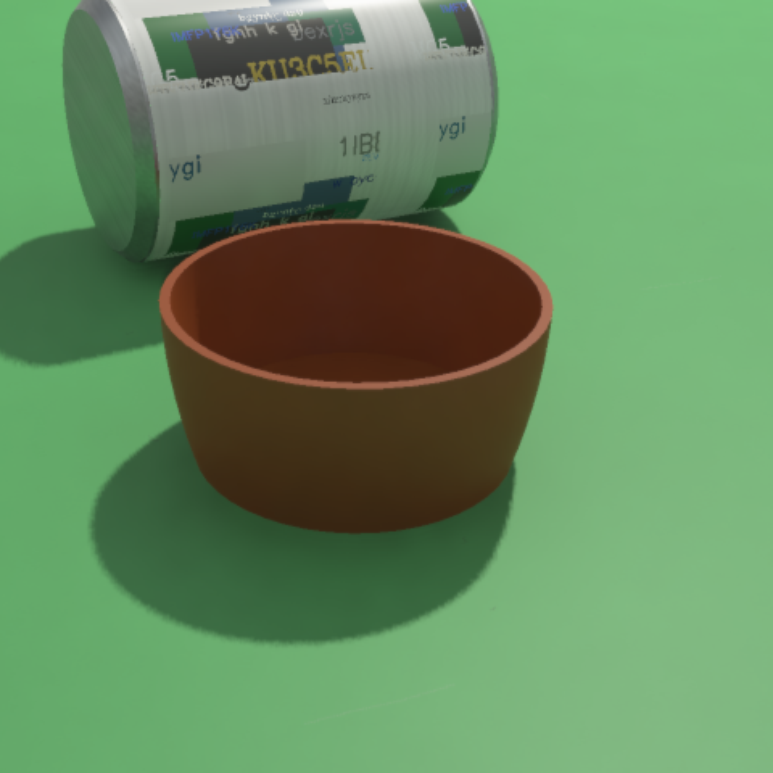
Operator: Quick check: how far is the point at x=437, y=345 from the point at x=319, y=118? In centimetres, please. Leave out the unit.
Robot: 8
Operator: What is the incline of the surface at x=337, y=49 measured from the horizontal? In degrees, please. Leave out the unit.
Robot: 50
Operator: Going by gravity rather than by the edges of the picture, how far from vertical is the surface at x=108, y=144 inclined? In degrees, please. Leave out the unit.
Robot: 0
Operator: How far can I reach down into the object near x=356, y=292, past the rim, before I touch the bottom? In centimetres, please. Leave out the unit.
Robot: 3
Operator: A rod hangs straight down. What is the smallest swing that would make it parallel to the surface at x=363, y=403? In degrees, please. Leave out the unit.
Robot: 2
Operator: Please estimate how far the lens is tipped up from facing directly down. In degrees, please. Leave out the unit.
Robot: 61
